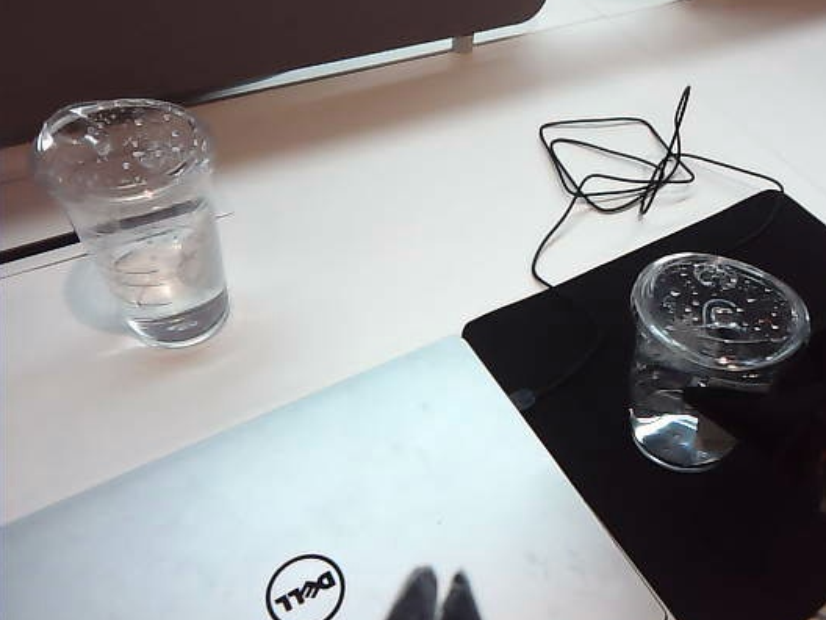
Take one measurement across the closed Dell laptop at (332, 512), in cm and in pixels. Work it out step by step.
True span ≈ 31.2 cm
Edges: (36, 512), (592, 512)
Span in pixels = 592 − 36 = 556 px
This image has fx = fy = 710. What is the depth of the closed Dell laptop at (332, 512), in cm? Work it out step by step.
Distance = focal length × true span ÷ span in pixels = 710 × 31.2 ÷ 556 = 39.8 cm
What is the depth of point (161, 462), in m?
0.418
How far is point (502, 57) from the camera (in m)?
0.792
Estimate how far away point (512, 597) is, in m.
0.393
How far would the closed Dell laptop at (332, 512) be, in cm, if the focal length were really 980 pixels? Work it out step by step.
Distance = focal length × true span ÷ span in pixels = 980 × 31.2 ÷ 556 = 55.0 cm
